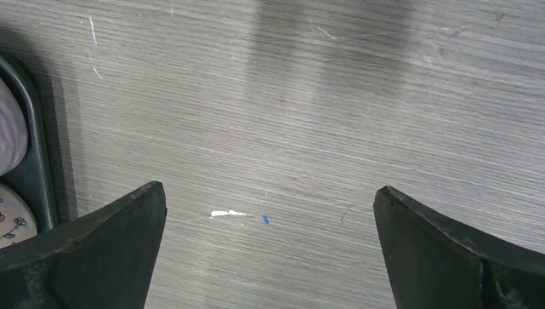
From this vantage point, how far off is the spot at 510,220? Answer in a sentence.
The distance between the camera and the spot at 510,220 comes out to 232 mm.
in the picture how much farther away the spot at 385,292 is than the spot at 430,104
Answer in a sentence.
The distance from the camera to the spot at 385,292 exceeds that to the spot at 430,104 by 79 mm.
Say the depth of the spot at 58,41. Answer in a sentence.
The spot at 58,41 appears at a camera distance of 227 mm.
